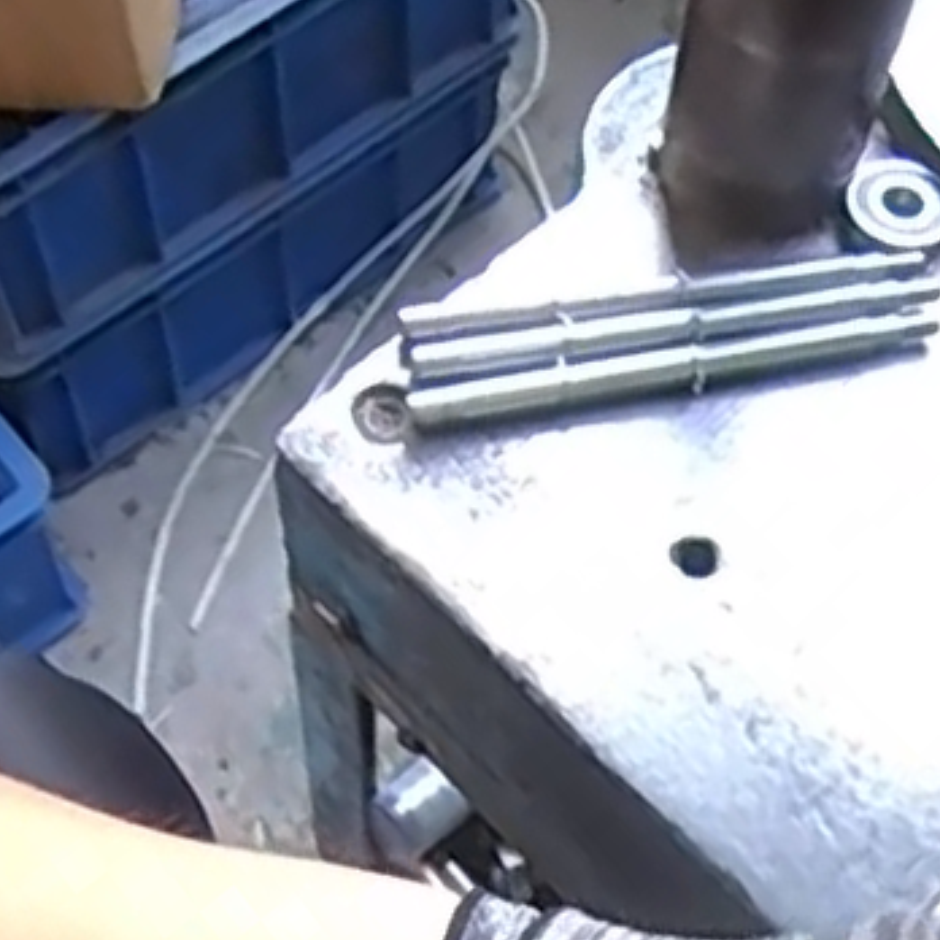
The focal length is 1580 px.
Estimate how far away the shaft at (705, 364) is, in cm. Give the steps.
Opposite edges: (403, 418), (937, 330)
Physical size ≈ 16.6 cm
Size in pixels = √((937 − 403)² + (418 − 330)²) = 541 px
Depth = focal length × physical size ÷ size in pixels = 1580 × 16.6 ÷ 541 = 48.5 cm
